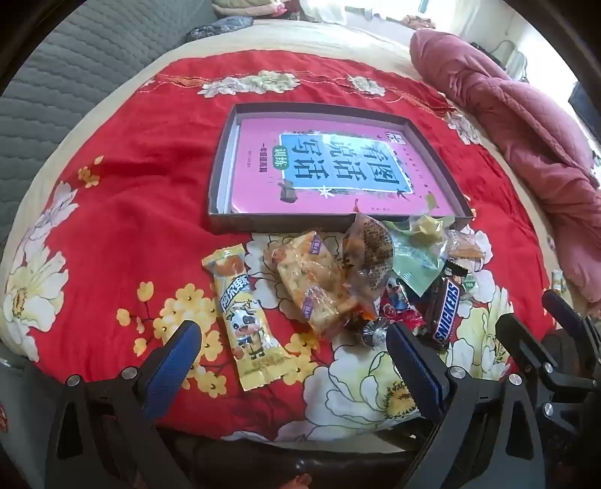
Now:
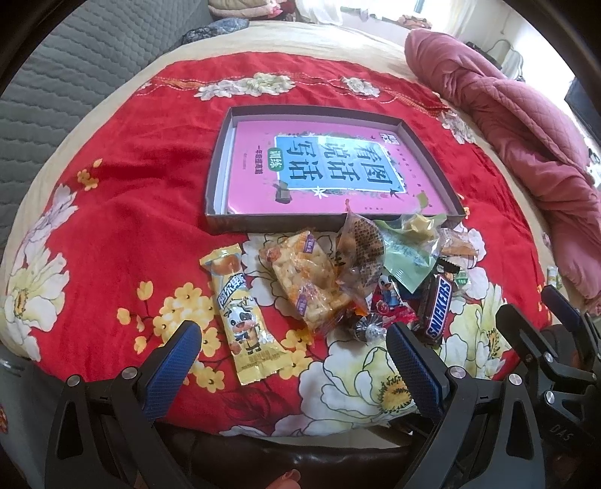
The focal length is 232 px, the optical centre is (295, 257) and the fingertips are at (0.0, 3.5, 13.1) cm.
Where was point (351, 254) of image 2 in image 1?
[360, 256]
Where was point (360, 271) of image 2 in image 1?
[368, 274]
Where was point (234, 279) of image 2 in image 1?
[237, 280]
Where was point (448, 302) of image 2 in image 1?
[456, 306]
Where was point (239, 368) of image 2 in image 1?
[242, 373]
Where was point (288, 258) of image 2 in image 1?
[293, 260]
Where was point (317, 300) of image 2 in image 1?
[323, 304]
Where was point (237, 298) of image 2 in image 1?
[241, 300]
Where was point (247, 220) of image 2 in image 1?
[252, 219]
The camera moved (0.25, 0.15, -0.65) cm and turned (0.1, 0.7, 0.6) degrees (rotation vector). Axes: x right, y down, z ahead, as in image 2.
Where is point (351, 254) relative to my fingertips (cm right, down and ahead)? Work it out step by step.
Same point in image 1: (360, 256)
Lens distortion: small
Without the rotation = (360, 256) rotated by (-0.1, -0.7, -0.6) degrees = (357, 256)
Parallax in x = 357 - 351 = 6 px, too small to triangulate
Estimated depth ≈ 16.0 cm
Right of the camera = (x - centre x) * depth / focal length = (351 - 295) * 16.0 / 232 = 3.9 cm
Down from the camera = (y - centre y) * depth / focal length = (254 - 257) * 16.0 / 232 = -0.2 cm
Offset = (right, down, depth) - fingertips = (3.9, -0.2, 16.0) - (0.0, 3.5, 13.1) = (3.9, -3.7, 2.9) cm
Would the fingertips close on that exact spot? no
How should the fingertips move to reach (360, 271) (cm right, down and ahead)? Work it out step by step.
Same point in image 1: (368, 274)
Lens distortion: small
Without the rotation = (368, 274) rotated by (-0.1, -0.7, -0.6) degrees = (365, 274)
Parallax in x = 365 - 360 = 5 px, too small to triangulate
Estimated depth ≈ 16.5 cm
Right of the camera = (x - centre x) * depth / focal length = (360 - 295) * 16.5 / 232 = 4.6 cm
Down from the camera = (y - centre y) * depth / focal length = (271 - 257) * 16.5 / 232 = 1.0 cm
Offset = (right, down, depth) - fingertips = (4.6, 1.0, 16.5) - (0.0, 3.5, 13.1) = (4.6, -2.5, 3.4) cm
Would the fingertips close on that exact spot? no
